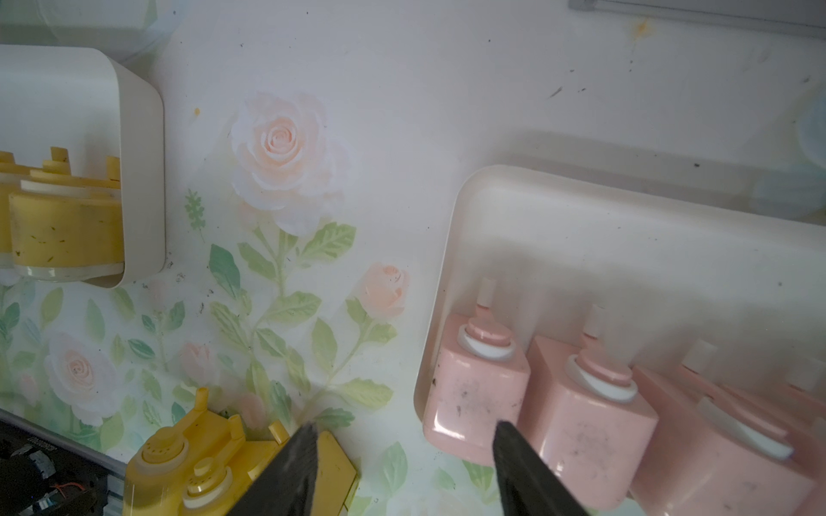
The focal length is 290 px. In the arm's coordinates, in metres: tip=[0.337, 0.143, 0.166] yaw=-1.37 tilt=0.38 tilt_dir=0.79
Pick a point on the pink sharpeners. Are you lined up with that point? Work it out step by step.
Pink sharpeners: at (581, 411)
Going straight down, the gripper lands at: (444, 311)
Gap right in the picture ~ 0.080 m
Gap up in the picture ~ -0.029 m
Picture right, in the arm's axes = (cos(yaw), sin(yaw)) = (cos(-1.37), sin(-1.37)) = (0.199, -0.980)
Picture up, in the arm's axes = (-sin(yaw), cos(yaw)) = (0.980, 0.199)
Move = gap right * picture right + gap up * picture up = 0.080 * (0.199, -0.980) + (-0.029) * (0.980, 0.199) = (-0.013, -0.084) m
Goal = tip + move = (0.337, 0.143) + (-0.013, -0.084) = (0.324, 0.059) m
Length of the move = sqrt((-0.013)**2 + (-0.084)**2) = 0.085 m
Lined up (within 0.02 m)? 0.085 >= 0.02, so no
